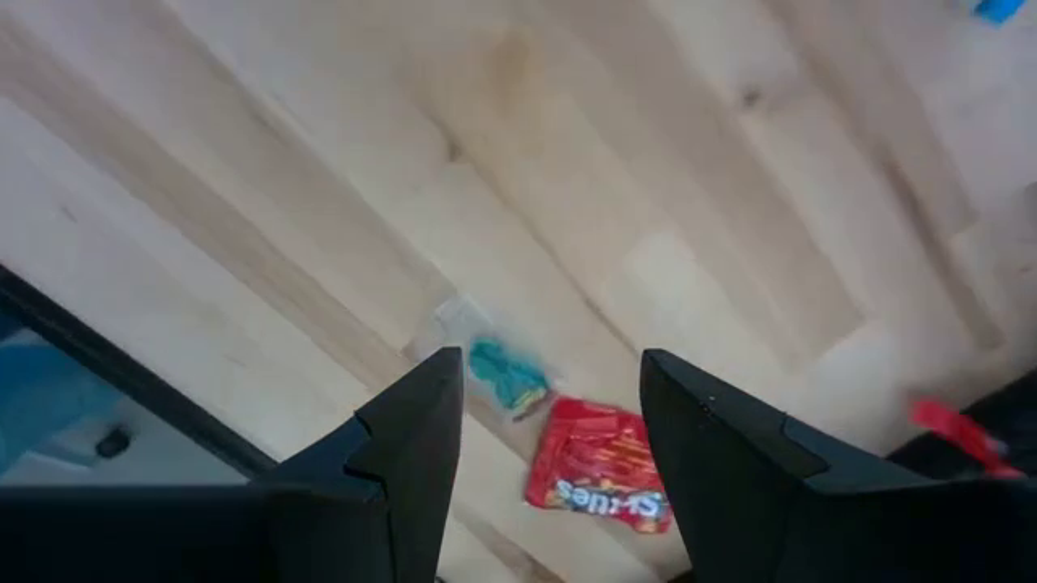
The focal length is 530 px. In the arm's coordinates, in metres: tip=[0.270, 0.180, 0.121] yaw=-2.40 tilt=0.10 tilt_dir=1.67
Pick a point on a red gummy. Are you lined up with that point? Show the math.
Red gummy: at (595, 475)
Where the gripper would land: (558, 207)
Error right in the image ≈ 0.023 m
Error up in the image ≈ -0.136 m
Image right, in the arm's axes = (cos(yaw), sin(yaw)) = (cos(-2.40), sin(-2.40)) = (-0.737, -0.675)
Image up, in the arm's axes = (-sin(yaw), cos(yaw)) = (0.675, -0.737)
Move = error right * image right + error up * image up = 0.023 * (-0.737, -0.675) + (-0.136) * (0.675, -0.737) = (-0.109, 0.085) m
Goal = tip + move = (0.270, 0.180) + (-0.109, 0.085) = (0.161, 0.265) m
Distance to move = sqrt((-0.109)^2 + 0.085^2) = 0.138 m
Lined up (within 0.02 m)? 0.138 >= 0.02, so no
